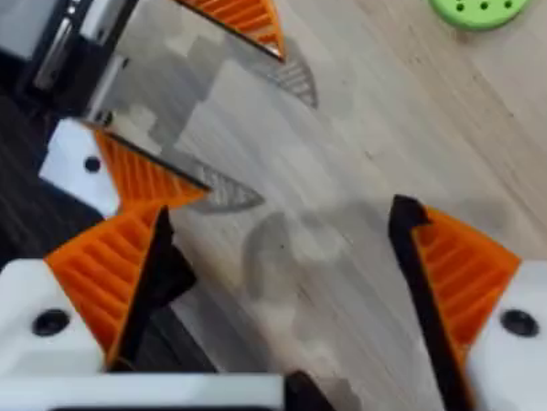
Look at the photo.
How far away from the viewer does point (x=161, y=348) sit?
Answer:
1310 millimeters
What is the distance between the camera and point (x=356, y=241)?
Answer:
450 millimeters
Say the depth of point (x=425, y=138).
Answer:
434 millimeters
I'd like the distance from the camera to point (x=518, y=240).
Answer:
431 millimeters
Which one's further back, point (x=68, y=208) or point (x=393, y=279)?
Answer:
point (x=68, y=208)
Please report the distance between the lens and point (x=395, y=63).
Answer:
433 millimeters
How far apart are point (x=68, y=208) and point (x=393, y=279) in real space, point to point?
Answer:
1139 millimeters
